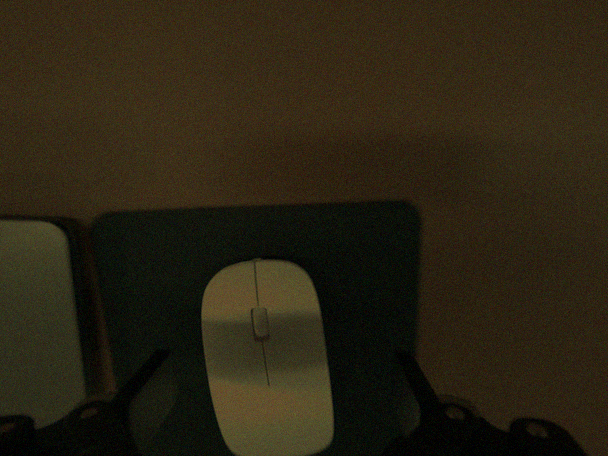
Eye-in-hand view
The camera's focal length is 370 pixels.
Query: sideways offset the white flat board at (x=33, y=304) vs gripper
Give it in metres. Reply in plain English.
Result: The sideways correction needed to align the end effector with the white flat board at (x=33, y=304) is 0.117 m left.
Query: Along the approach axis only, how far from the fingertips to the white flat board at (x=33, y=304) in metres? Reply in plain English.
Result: Along where the gripper points, the separation between its tips and the white flat board at (x=33, y=304) is 0.008 m.
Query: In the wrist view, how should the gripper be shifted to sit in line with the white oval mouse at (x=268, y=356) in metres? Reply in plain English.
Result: Relative to where the gripper currently aims, the white oval mouse at (x=268, y=356) lies 0.008 m left and 0.002 m up.
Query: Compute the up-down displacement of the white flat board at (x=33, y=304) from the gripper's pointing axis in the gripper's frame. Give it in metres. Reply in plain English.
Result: In gripper coordinates, the vertical delta from the gripper's pointing axis to the white flat board at (x=33, y=304) is 0.028 m up.
